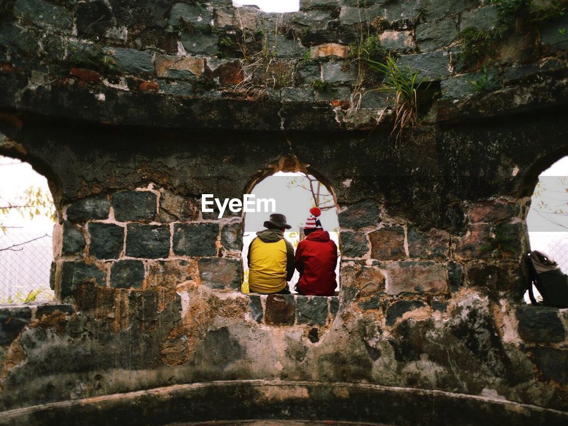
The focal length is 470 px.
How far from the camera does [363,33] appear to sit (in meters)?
4.47

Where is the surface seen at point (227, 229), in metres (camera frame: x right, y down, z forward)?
(-0.51, 0.15, 4.27)

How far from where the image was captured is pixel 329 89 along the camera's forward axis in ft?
14.6

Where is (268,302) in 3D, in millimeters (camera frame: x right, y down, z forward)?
(-135, 800, 4202)

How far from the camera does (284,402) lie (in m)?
4.08

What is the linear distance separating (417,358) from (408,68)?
2.57 m

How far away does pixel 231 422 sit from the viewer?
4.00 m

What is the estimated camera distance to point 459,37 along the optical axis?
4.10 m

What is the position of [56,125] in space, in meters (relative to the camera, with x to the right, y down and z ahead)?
(-1.87, -0.72, 3.88)

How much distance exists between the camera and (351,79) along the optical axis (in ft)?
14.5

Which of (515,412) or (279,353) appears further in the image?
(279,353)

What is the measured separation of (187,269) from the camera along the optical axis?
419cm

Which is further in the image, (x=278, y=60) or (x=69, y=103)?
(x=278, y=60)

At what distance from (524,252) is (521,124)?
1.03 m

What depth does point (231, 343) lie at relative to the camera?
13.7 ft

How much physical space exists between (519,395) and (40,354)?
3676 mm

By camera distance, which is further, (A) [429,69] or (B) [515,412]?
(A) [429,69]

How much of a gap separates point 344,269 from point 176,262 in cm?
149

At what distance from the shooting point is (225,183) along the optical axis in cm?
429

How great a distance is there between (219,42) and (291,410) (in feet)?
11.3

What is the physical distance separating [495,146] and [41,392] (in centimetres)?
409
